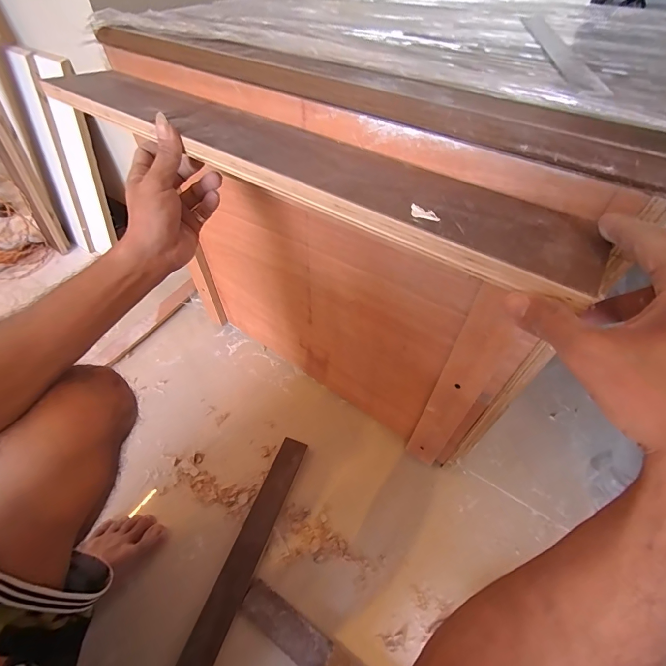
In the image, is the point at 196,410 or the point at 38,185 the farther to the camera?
the point at 38,185

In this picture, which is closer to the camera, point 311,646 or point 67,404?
point 67,404

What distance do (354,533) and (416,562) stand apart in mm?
110

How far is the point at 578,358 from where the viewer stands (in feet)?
0.568

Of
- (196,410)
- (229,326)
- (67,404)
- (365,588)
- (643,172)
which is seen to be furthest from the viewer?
(229,326)

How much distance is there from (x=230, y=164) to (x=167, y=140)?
0.076 meters

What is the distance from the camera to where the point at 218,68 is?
1.240 ft

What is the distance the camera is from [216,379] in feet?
2.587

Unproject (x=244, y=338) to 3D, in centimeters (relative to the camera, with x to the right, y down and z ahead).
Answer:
(-22.8, 1.3, 87.2)

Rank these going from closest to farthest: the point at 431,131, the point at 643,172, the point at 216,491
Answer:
the point at 643,172 < the point at 431,131 < the point at 216,491

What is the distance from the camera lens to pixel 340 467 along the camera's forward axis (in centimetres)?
65.5

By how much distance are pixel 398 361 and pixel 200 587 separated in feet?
1.577

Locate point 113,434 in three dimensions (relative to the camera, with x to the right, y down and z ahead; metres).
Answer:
(-0.233, 0.108, 0.359)

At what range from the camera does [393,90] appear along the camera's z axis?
29.6cm

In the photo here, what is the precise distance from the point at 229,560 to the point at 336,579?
17.6 cm

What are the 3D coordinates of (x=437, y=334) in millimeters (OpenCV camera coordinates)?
(135, 2, 438)

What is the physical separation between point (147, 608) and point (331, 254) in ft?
1.986

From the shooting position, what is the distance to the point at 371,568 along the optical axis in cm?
55.8

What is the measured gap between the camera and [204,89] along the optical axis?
411 millimetres

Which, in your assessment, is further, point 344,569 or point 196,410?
point 196,410

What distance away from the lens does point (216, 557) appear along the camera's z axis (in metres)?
0.569

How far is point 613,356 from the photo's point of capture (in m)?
0.164

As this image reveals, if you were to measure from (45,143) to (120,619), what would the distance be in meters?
1.122
